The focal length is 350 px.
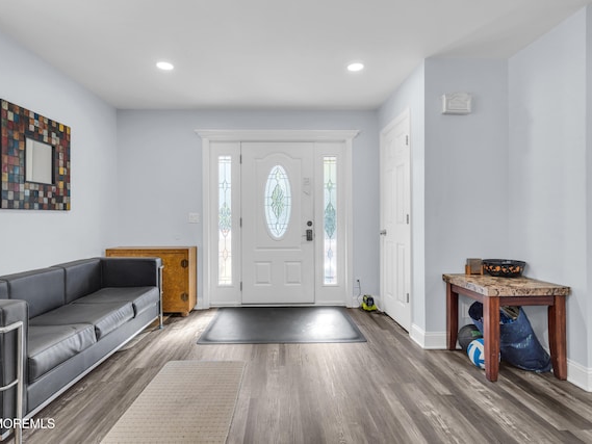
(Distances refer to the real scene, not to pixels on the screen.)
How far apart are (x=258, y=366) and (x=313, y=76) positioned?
2.66 meters

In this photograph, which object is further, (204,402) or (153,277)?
(153,277)

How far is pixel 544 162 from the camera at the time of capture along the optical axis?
9.04 ft

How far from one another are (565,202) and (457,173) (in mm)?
812

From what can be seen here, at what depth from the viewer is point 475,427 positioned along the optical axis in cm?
192

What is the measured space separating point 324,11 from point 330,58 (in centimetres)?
70

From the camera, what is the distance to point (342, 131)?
4.46 metres

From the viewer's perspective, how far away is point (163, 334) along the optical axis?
342 cm

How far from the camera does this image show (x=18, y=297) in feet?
7.49

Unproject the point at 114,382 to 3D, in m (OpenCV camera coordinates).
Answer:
(-1.25, 1.10, 2.39)

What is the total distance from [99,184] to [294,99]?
2.44 meters

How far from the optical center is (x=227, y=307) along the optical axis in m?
4.45

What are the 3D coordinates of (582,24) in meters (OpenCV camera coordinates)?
(1.92, -1.33, 2.43)

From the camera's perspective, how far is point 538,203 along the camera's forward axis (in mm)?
2808

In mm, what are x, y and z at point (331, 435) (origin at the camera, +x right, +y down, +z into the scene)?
(181, 1100, 1824)

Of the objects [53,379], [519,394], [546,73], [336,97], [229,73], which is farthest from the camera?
[336,97]

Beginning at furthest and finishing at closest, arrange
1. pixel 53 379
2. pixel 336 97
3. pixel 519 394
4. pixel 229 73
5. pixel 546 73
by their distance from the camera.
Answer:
pixel 336 97 > pixel 229 73 > pixel 546 73 > pixel 519 394 > pixel 53 379

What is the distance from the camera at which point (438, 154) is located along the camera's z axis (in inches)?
123

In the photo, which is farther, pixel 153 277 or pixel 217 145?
pixel 217 145

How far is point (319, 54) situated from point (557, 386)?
9.84 ft

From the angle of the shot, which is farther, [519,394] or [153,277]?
[153,277]

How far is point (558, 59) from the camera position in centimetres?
264

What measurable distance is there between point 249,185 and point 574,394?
3.57 meters
